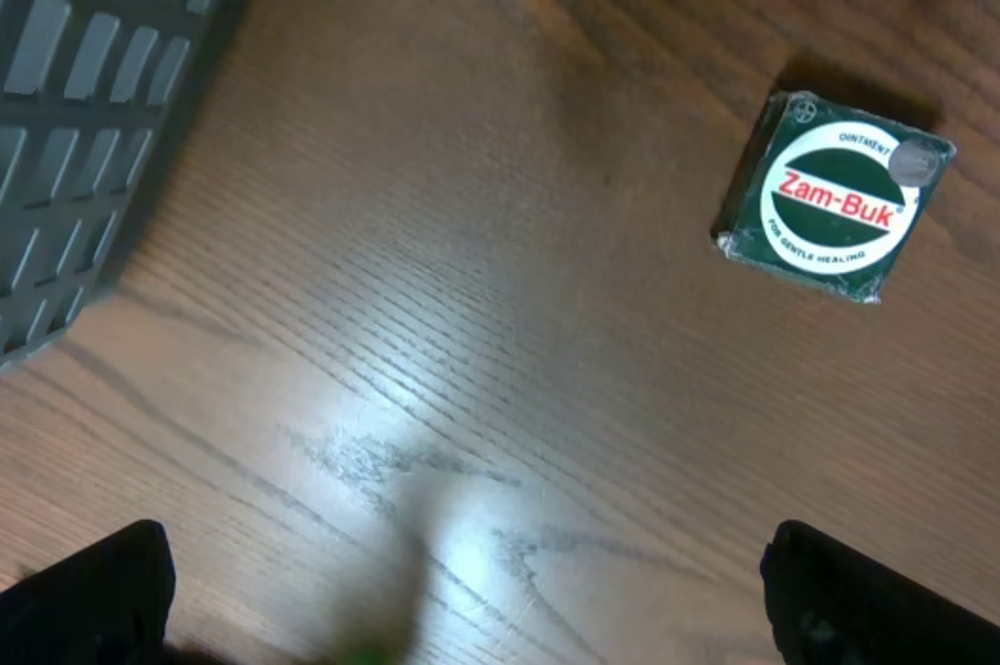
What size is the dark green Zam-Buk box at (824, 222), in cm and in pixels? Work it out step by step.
Real span ≈ 6.5 cm
Endpoints: (804, 283), (863, 111)
Apparent span = √((863 − 804)² + (283 − 111)²) = 182 px
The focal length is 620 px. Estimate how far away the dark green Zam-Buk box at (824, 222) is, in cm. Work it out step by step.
Distance from the camera = focal length × real span ÷ apparent span = 620 × 6.5 ÷ 182 = 22.1 cm
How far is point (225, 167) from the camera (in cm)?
28.3
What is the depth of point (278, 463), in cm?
32.1
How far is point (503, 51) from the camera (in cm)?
25.4
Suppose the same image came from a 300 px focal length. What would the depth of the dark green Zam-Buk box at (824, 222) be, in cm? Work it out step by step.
Distance from the camera = focal length × real span ÷ apparent span = 300 × 6.5 ÷ 182 = 10.7 cm
